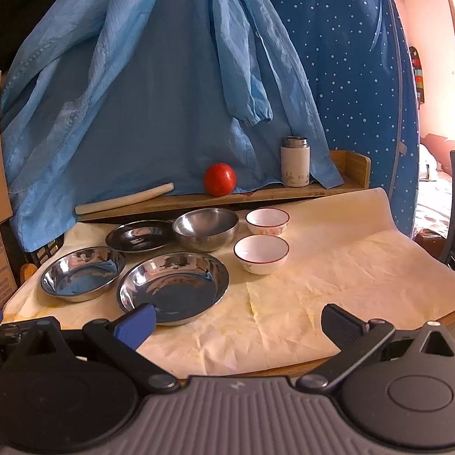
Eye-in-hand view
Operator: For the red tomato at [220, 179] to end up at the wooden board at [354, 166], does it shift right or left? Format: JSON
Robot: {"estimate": "right"}
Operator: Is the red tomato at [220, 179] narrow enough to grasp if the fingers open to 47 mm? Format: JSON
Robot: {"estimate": false}
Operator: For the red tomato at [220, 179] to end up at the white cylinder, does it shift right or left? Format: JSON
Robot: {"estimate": "right"}
